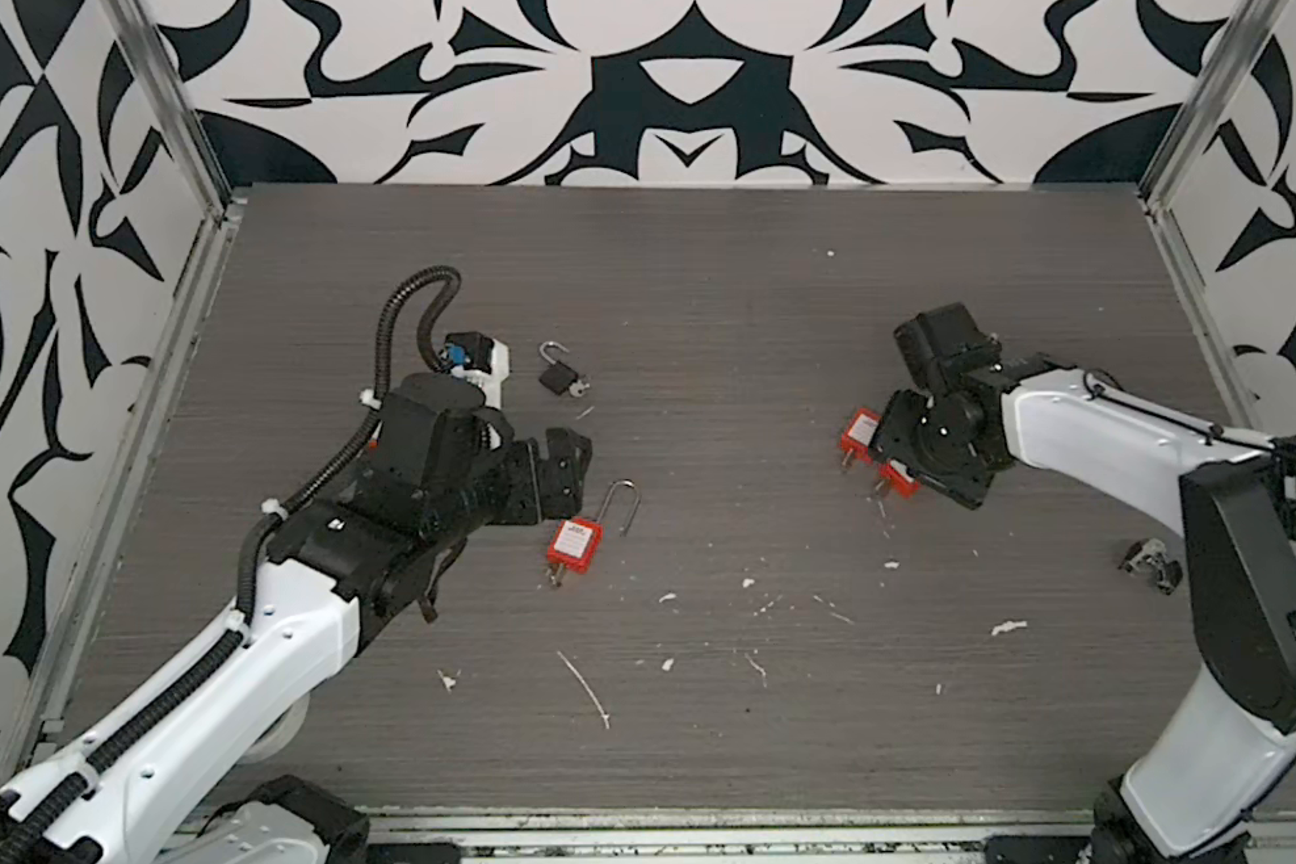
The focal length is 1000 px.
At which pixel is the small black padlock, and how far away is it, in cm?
(558, 376), 106.6 cm
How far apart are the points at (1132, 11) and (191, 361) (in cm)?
111.7
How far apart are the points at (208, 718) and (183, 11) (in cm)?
85.5
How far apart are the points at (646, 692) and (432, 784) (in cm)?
19.0
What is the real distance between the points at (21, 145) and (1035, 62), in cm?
106.3
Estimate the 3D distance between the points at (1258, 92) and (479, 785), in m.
1.070
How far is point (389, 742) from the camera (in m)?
0.833
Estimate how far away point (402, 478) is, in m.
0.627
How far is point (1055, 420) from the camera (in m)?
0.649
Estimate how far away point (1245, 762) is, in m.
0.553
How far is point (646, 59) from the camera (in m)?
1.143
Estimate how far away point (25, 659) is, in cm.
91.4
